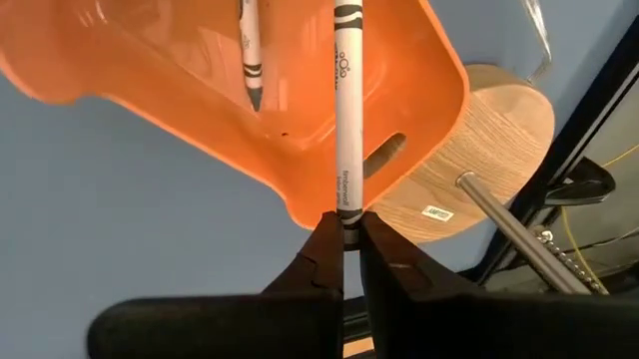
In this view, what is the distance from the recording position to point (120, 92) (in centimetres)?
12.0

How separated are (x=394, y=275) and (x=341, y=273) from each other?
0.035 ft

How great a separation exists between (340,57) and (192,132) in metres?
0.080

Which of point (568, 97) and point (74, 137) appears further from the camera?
point (568, 97)

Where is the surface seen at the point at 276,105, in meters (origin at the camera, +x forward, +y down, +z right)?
(0.179, -0.041, -0.024)

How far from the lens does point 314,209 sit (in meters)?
0.175

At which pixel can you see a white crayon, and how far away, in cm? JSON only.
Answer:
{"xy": [345, 110], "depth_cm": 9.3}

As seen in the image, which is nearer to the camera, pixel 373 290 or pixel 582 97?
pixel 373 290

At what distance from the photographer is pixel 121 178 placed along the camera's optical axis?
0.597 ft

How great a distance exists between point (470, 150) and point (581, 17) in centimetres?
11.0

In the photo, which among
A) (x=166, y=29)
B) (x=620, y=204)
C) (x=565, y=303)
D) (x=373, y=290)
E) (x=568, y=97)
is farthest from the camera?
(x=620, y=204)

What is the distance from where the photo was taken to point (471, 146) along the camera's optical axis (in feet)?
0.687

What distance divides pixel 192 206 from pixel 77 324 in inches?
5.66

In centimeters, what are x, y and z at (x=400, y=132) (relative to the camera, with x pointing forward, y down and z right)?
(17.1, -2.5, 4.2)

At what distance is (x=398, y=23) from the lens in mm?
155

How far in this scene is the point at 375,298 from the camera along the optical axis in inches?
3.21

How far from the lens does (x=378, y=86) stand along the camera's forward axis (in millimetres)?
187

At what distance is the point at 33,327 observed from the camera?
0.769 feet
